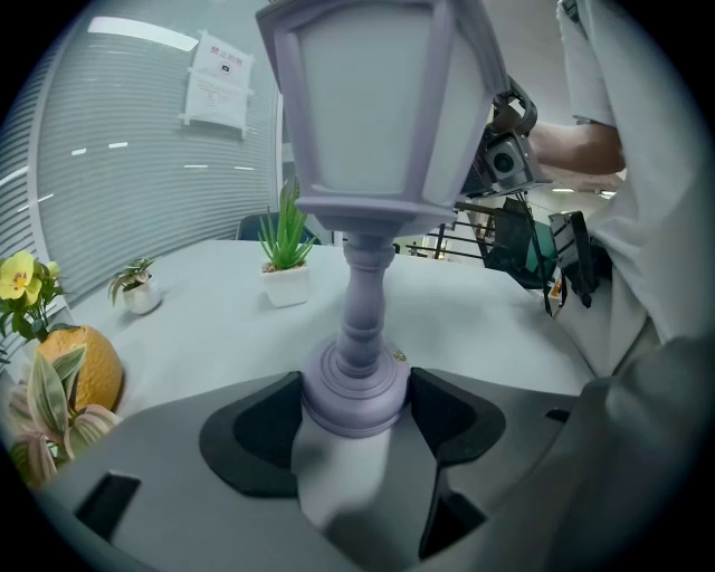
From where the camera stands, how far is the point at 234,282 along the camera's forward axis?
0.239 m

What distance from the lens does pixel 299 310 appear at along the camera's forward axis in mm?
185

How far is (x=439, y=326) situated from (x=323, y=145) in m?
0.183

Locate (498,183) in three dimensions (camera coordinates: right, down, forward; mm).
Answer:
(131, -96, 114)

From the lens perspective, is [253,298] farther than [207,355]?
Yes

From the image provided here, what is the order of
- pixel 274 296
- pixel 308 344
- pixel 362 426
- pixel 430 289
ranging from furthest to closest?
1. pixel 430 289
2. pixel 274 296
3. pixel 308 344
4. pixel 362 426

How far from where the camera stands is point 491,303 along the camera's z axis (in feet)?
0.699

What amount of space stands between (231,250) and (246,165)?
0.608m

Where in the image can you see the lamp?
[380,112]

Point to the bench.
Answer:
[480,324]

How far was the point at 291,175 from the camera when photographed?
1546 millimetres

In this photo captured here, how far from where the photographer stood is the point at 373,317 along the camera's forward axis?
2.61 inches

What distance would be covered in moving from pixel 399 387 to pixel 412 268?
0.248m

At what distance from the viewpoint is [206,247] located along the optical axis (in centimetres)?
43.3

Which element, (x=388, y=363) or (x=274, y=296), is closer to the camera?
(x=388, y=363)

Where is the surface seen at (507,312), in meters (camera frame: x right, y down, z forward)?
(0.215, 0.036, 0.193)

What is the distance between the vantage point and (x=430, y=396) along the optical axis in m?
0.068

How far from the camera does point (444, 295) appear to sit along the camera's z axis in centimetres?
22.7

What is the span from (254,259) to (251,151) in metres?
0.781
